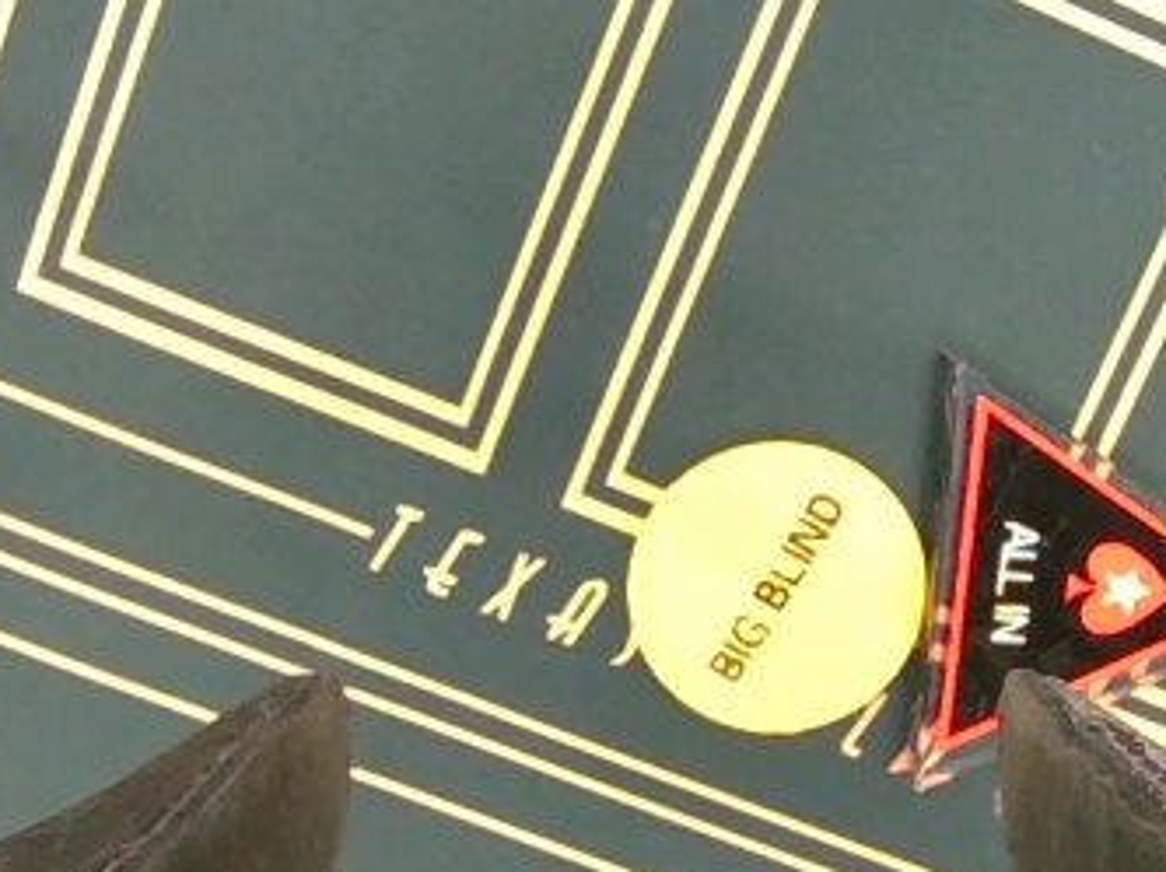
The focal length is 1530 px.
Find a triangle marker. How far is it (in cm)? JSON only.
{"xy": [1094, 590], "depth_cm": 24.3}
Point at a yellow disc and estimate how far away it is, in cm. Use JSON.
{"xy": [772, 583], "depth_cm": 24.6}
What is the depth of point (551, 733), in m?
0.254
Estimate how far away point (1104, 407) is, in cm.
24.4
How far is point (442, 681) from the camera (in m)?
0.252
